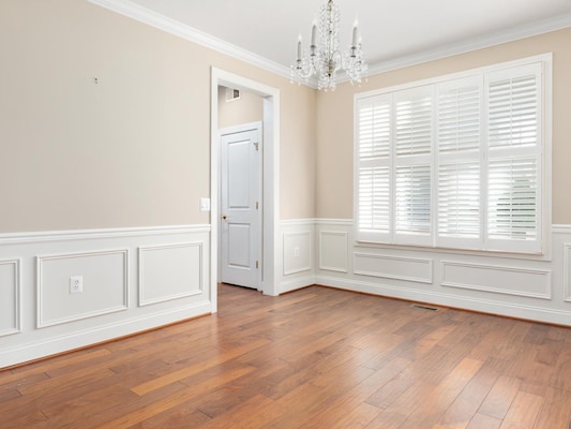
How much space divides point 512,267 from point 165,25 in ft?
13.8

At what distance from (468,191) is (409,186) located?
679 millimetres

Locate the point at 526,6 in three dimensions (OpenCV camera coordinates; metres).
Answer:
(2.17, -1.86, 3.39)

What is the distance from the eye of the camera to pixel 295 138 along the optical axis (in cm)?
522

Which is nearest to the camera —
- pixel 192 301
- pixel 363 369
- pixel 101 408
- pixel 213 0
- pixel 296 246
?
pixel 101 408

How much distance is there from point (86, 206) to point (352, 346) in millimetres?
2466

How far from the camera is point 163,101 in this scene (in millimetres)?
3704

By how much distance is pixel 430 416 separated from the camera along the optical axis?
7.06 feet

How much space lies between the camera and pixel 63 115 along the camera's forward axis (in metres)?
3.05

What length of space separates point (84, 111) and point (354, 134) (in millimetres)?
3224

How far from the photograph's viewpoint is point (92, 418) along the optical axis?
214 centimetres

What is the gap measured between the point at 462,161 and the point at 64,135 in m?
3.85

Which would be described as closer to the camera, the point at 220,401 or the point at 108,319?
the point at 220,401

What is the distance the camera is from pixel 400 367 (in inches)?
110

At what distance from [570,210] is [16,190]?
470cm

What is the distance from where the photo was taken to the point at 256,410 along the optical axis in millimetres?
2218

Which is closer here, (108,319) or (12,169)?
(12,169)

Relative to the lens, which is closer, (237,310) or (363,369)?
(363,369)

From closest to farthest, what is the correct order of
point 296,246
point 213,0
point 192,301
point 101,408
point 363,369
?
1. point 101,408
2. point 363,369
3. point 213,0
4. point 192,301
5. point 296,246

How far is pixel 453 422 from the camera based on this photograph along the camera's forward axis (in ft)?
6.88

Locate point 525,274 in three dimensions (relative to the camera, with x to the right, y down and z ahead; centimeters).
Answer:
(243, 60, 388)

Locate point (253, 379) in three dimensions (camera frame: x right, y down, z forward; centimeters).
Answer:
(-21, 110, 261)

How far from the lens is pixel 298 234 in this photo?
17.5 ft
